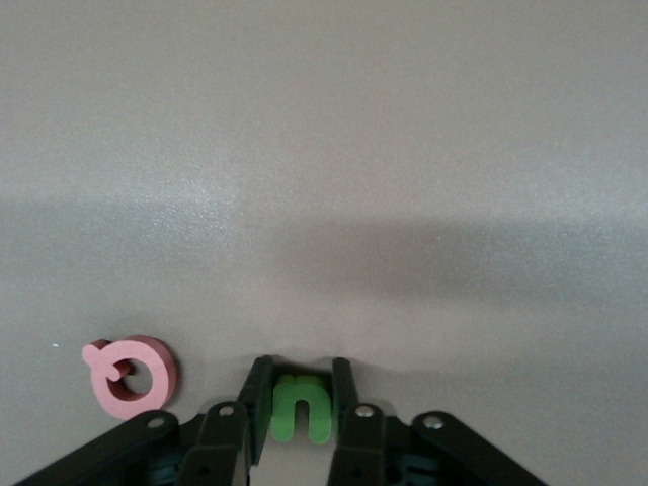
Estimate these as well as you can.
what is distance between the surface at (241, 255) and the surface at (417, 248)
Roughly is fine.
About 3 inches.
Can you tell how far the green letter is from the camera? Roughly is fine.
About 6 inches.
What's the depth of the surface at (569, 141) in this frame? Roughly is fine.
About 6 inches.
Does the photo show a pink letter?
Yes.
